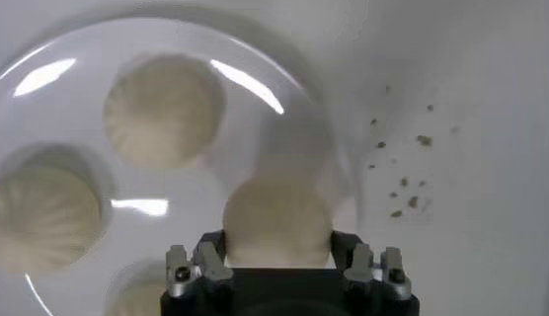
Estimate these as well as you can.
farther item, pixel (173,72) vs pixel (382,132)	pixel (382,132)
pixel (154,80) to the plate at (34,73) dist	9 cm
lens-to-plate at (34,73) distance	23 cm
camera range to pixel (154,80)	24 cm
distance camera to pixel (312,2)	28 cm
